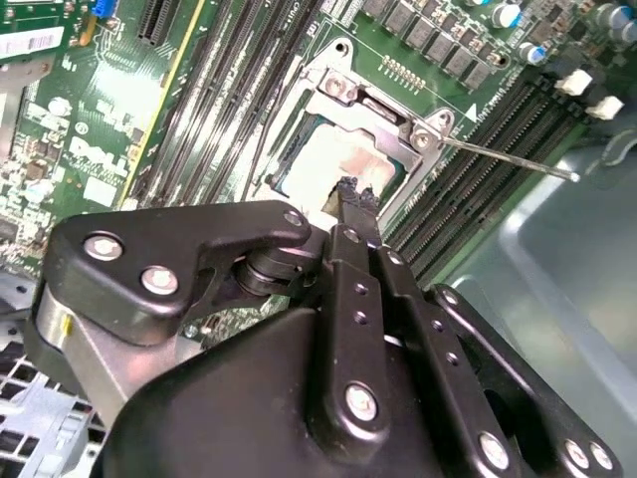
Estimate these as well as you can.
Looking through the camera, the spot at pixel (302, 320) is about 0.085 metres away.
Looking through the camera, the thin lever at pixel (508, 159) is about 0.139 metres away.
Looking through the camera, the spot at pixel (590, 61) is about 0.168 metres away.
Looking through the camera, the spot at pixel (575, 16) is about 0.159 metres away.
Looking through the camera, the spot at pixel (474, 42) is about 0.162 metres away.
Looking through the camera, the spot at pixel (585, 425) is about 0.089 metres away.
